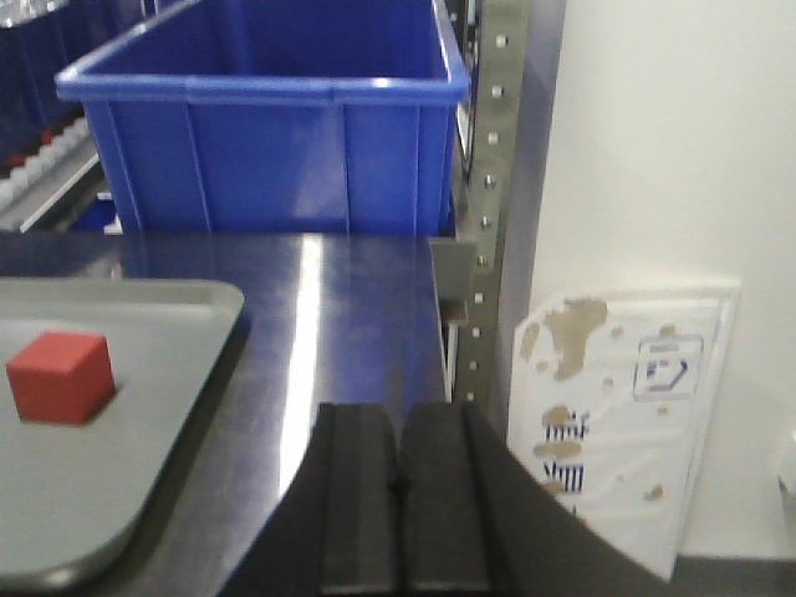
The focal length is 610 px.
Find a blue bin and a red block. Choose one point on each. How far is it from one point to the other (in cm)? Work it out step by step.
Blue bin: at (244, 115), depth ≈ 53.4 cm
Red block: at (59, 376), depth ≈ 30.7 cm
Gap in the image plane ≈ 19.4 cm
Depth gap = 53.4 − 30.7 = 22.7 cm
Straight-line distance = √(gap in the image plane² + depth gap²) = √(19.4² + 22.7²) = 29.9 cm
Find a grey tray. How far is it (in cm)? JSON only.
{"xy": [76, 484], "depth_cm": 28.5}
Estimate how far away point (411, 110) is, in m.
0.529
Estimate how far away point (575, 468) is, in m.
0.969
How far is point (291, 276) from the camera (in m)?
0.499
